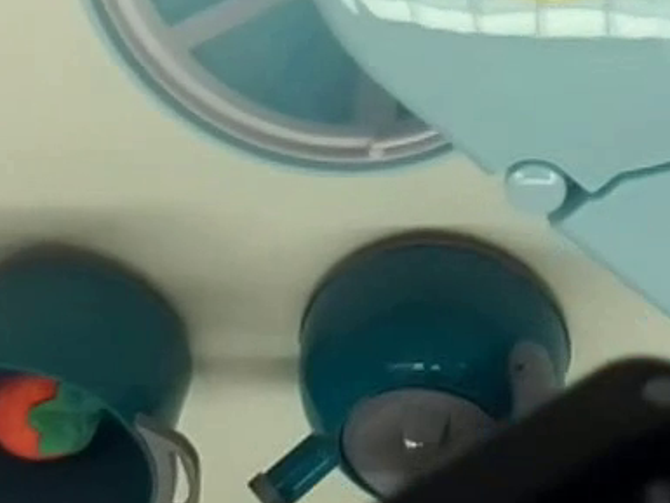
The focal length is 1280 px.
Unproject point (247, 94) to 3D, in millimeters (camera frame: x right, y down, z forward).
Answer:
(-21, -40, 330)

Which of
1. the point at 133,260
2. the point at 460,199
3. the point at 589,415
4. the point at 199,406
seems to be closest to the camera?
the point at 589,415

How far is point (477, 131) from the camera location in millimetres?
298

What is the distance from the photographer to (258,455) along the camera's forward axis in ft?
2.209

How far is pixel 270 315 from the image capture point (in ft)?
2.021

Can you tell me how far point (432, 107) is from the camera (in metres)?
0.297

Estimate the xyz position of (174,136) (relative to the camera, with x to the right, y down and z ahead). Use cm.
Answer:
(-6.5, -4.9, 56.1)

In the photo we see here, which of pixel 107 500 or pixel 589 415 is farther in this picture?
pixel 107 500

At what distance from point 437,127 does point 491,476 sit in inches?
7.84

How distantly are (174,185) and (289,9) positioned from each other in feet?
0.818

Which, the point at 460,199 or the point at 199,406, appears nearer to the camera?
the point at 460,199

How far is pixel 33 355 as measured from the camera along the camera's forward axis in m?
0.558

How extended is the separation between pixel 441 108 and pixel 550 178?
3.1cm

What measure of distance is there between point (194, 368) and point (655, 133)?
0.389 metres

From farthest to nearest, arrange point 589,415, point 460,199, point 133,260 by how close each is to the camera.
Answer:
point 133,260, point 460,199, point 589,415

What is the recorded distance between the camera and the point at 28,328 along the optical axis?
1.879 ft

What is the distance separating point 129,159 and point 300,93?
0.252 m

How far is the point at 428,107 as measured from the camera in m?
0.297

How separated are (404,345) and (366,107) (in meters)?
0.229

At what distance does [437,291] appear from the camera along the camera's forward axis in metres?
0.555

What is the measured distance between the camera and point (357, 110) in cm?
33.0

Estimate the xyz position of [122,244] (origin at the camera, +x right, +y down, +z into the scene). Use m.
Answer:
(-0.092, -0.004, 0.603)
